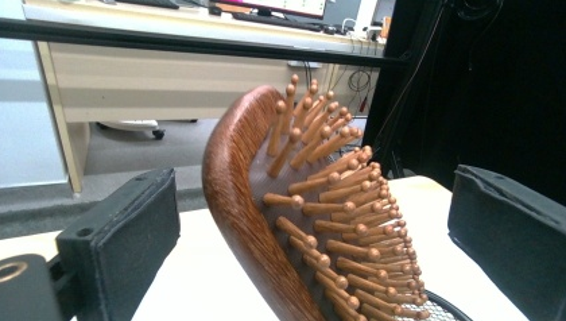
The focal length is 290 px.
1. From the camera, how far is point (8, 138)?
103.1 cm
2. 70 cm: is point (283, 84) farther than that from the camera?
Yes
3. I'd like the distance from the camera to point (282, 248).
6.3 cm
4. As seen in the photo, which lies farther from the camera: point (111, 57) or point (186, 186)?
Point (186, 186)
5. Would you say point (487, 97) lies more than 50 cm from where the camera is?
Yes
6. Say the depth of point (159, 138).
175.6 cm
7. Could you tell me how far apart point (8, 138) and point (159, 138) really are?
76.3 cm
